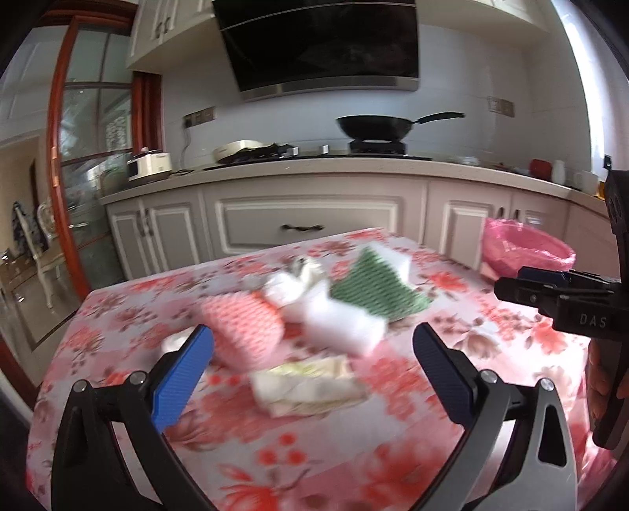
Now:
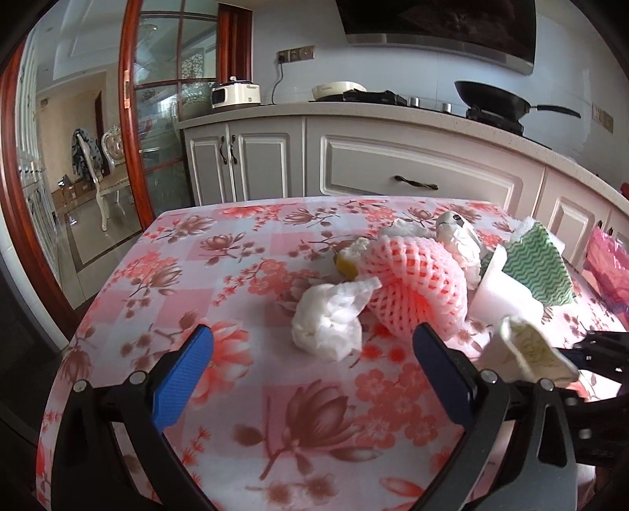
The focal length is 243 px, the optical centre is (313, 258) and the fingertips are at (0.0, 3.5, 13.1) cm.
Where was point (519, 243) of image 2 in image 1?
[352, 271]
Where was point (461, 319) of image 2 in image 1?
[264, 351]
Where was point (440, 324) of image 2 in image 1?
[245, 359]
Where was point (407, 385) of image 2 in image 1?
[239, 400]
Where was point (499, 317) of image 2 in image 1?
[330, 340]
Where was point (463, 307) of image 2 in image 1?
[269, 342]
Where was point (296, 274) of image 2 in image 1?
[175, 332]
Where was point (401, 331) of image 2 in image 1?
[231, 363]
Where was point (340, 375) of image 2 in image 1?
[193, 396]
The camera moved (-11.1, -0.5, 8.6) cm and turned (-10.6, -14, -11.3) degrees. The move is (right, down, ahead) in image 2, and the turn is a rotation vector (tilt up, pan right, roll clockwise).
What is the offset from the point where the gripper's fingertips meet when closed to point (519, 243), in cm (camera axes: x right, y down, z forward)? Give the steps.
Match in image 1: (352, 271)
Lens distortion: too large to triangulate
Depth by eye: about 20.5 cm
Right of the camera: about 23.9 cm
Down from the camera: about -1.7 cm
From the fingertips = (right, down, depth) - fingertips = (23.9, -1.7, 20.5) - (0.0, 3.5, 13.1) = (23.9, -5.2, 7.4) cm
Between the fingers? no
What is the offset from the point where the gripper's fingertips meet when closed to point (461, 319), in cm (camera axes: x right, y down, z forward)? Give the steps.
Match in image 1: (264, 351)
Lens distortion: too large to triangulate
Depth by eye: about 14.4 cm
Right of the camera: about 10.4 cm
Down from the camera: about 4.3 cm
From the fingertips = (right, down, depth) - fingertips = (10.4, 4.3, 14.4) - (0.0, 3.5, 13.1) = (10.4, 0.8, 1.3) cm
Between the fingers? no
